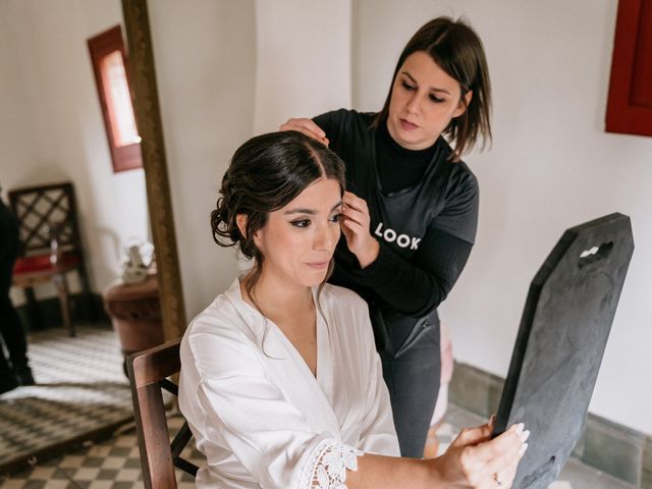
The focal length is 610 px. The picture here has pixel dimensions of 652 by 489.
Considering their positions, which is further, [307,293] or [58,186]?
[58,186]

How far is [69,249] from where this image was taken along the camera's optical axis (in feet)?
7.52

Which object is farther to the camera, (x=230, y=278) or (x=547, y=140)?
(x=230, y=278)

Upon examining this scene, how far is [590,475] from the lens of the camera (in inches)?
86.5

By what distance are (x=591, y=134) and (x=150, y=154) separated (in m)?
1.52

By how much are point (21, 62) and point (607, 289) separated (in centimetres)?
190

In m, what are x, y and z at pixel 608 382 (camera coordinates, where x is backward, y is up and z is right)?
(-2.10, -0.48, 0.98)

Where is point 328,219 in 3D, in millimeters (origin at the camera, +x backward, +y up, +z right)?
(-1295, 53, 5)

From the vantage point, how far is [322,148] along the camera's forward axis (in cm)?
131

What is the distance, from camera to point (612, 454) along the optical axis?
7.06 feet

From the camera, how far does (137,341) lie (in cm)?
252

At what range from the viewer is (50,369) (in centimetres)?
234

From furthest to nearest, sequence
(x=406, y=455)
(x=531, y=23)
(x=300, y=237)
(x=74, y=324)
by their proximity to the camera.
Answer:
(x=74, y=324)
(x=531, y=23)
(x=406, y=455)
(x=300, y=237)

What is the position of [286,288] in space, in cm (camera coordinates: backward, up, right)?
(-140, -10, -9)

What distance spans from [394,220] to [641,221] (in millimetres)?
870

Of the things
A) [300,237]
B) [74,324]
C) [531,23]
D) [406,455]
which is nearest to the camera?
[300,237]

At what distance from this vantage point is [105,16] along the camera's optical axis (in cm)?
211

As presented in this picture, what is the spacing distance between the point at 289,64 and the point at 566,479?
5.80ft

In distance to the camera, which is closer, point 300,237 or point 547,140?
point 300,237

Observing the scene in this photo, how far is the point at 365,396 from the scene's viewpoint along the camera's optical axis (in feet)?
4.78

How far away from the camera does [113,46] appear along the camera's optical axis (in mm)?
2145

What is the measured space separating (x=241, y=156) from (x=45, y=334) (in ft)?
4.66

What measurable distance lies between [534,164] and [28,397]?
2.06 meters
